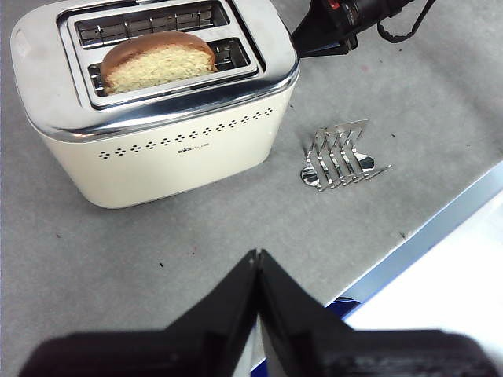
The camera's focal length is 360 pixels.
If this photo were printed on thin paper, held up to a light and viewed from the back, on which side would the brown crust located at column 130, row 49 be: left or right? right
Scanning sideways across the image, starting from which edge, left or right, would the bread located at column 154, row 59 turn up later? right
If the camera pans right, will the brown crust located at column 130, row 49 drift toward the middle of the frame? no
